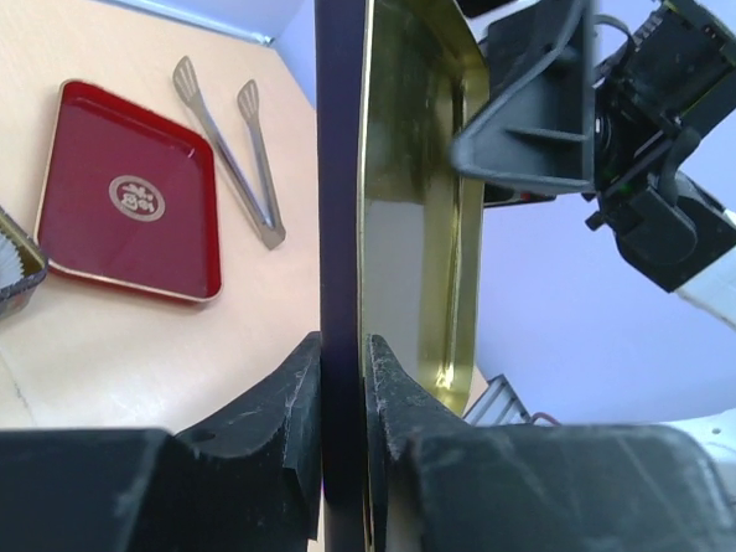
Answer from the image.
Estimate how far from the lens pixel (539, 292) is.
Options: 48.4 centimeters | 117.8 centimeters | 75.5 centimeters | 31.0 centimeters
75.5 centimeters
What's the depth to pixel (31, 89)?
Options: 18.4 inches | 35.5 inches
18.4 inches
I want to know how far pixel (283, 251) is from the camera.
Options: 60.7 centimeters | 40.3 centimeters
60.7 centimeters
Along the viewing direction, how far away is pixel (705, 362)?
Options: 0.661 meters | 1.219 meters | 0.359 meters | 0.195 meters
0.661 meters
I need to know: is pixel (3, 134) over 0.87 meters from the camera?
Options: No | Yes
No
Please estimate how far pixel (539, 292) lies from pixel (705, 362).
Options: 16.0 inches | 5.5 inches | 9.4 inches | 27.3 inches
9.4 inches
